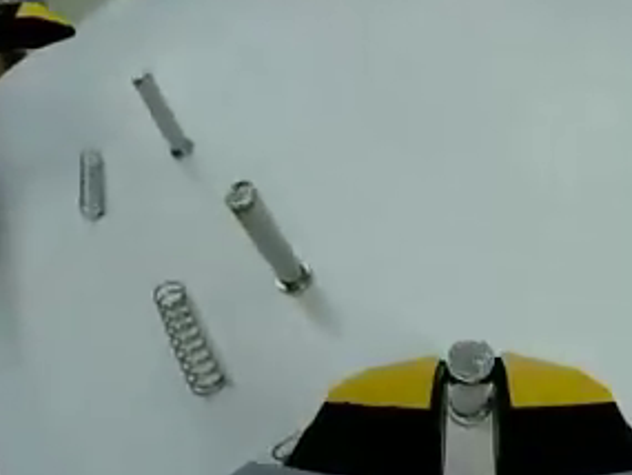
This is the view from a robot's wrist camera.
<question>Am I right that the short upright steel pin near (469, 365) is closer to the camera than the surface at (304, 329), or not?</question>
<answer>yes</answer>
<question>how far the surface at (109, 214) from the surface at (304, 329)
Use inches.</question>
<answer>about 5.9 inches</answer>
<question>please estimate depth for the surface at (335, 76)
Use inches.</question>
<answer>about 11.2 inches</answer>
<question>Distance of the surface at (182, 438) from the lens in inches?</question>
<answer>about 6.9 inches</answer>
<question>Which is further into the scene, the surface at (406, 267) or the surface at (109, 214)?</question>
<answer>the surface at (109, 214)</answer>
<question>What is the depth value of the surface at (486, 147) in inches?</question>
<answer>about 8.5 inches</answer>
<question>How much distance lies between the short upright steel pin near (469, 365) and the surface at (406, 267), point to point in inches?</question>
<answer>about 3.1 inches</answer>
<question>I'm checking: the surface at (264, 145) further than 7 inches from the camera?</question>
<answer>yes</answer>
